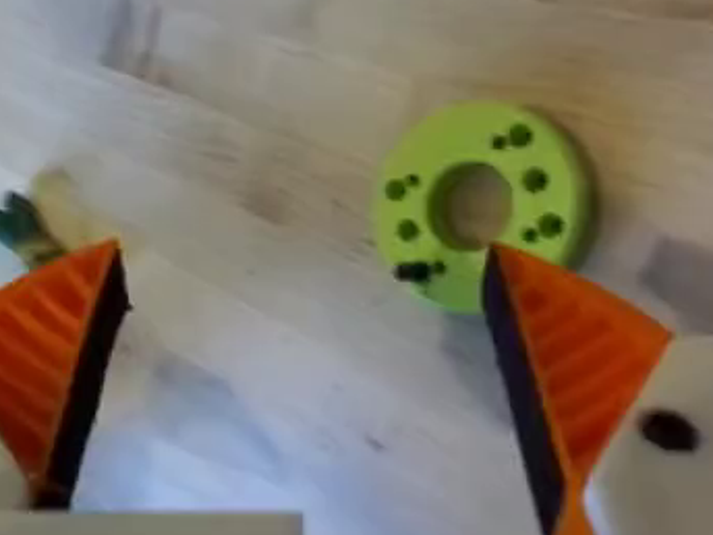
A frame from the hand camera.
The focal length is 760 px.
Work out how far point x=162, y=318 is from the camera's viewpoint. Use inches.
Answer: Around 16.9 inches
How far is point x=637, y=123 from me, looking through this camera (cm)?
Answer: Around 30.2 centimetres
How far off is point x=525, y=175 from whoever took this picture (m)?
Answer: Around 0.305 metres
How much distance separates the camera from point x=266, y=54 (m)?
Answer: Around 0.396 metres
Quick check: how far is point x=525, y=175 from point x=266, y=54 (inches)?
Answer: Around 6.5 inches
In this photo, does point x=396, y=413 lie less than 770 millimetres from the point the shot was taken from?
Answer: Yes
